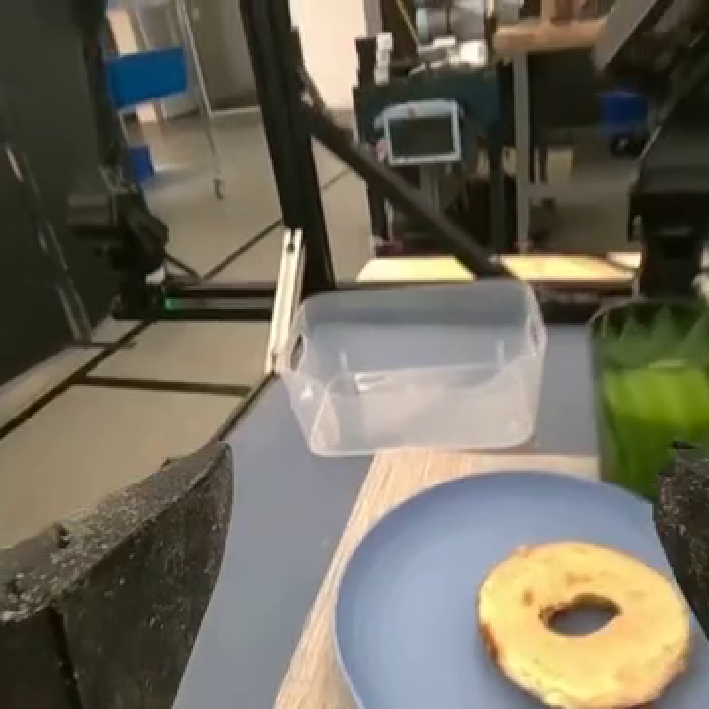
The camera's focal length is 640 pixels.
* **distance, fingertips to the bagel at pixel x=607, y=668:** 9 in
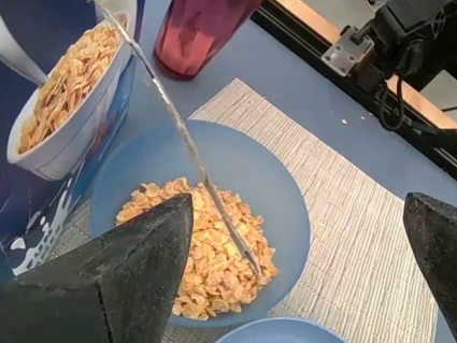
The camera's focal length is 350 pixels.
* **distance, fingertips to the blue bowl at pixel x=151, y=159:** 9 in
